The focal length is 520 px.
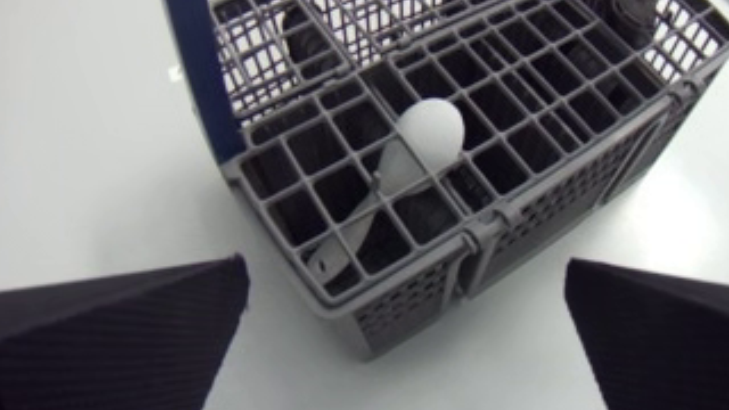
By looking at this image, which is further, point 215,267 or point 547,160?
point 547,160

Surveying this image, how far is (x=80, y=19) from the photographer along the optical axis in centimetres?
38.9

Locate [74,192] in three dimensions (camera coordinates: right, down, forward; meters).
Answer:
(-0.197, -0.003, 0.311)

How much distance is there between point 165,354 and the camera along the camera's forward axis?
0.269 feet

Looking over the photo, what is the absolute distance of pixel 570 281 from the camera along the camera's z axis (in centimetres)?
11.0

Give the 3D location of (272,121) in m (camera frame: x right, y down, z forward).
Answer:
(-0.032, -0.028, 0.173)

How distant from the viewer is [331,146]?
0.17 meters

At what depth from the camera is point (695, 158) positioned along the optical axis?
285 millimetres

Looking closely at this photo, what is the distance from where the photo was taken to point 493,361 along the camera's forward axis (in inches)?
9.75

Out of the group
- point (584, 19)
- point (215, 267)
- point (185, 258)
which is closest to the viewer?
point (215, 267)

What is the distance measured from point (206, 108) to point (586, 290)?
4.50 inches

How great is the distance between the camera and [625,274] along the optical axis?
0.09 m

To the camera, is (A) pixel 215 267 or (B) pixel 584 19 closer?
(A) pixel 215 267

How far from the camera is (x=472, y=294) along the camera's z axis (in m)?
0.25

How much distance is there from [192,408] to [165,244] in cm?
21.5

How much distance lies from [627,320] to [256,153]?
126 millimetres

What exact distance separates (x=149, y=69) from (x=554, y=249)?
304mm

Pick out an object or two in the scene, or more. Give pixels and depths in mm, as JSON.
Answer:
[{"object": "white-headed utensil", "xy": [424, 137], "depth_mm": 162}]
